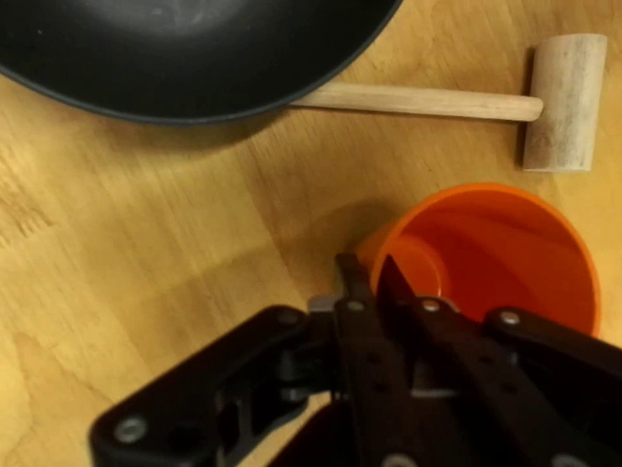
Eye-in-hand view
measured depth of the mallet at 486,106: 23 cm
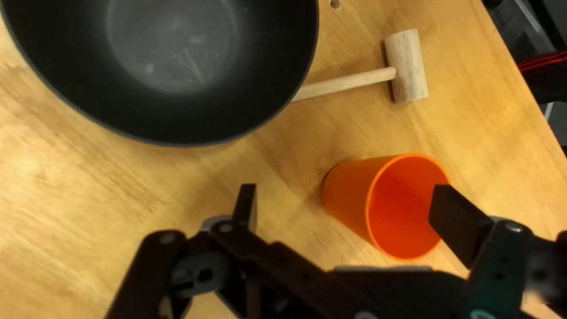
measured depth of the surface at 502,153: 38 cm
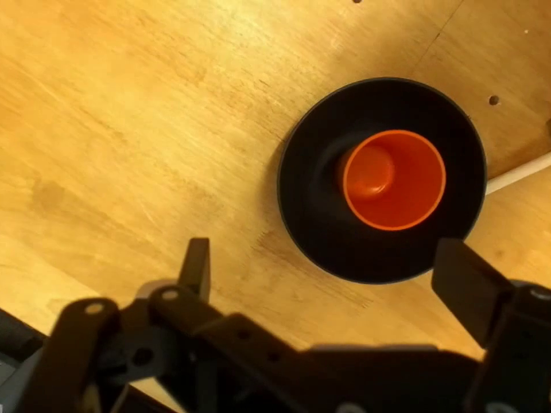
measured depth of the surface at 94,265: 42 cm
